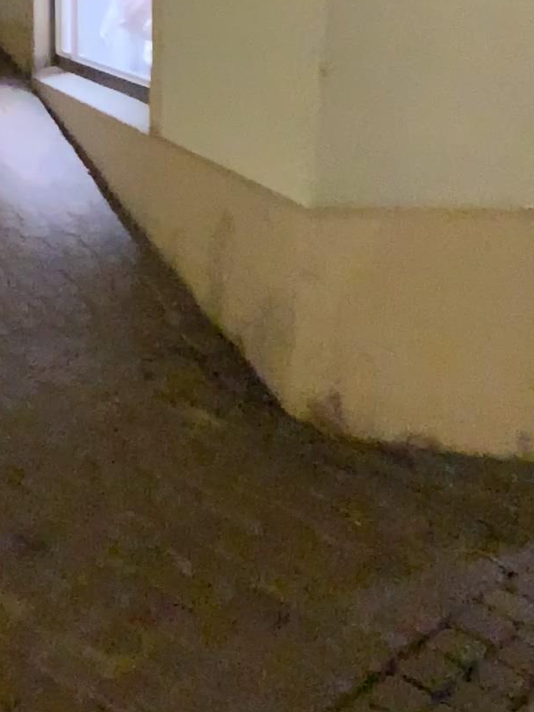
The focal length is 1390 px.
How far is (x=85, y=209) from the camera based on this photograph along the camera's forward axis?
15.4 ft

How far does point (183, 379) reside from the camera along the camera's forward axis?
11.1ft

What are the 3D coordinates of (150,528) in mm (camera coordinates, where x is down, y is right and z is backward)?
(338, -227, -2697)

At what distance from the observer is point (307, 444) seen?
3.14m

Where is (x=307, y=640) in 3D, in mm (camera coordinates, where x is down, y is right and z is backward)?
(488, 68, -2404)

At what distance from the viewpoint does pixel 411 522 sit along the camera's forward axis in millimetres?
2875

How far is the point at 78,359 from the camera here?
136 inches

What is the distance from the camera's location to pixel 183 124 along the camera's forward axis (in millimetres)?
4104

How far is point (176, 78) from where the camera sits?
4.12 metres

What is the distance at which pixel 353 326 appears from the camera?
3186mm

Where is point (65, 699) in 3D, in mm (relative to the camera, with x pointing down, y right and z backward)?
(535, -314, -2154)

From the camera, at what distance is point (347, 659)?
237cm
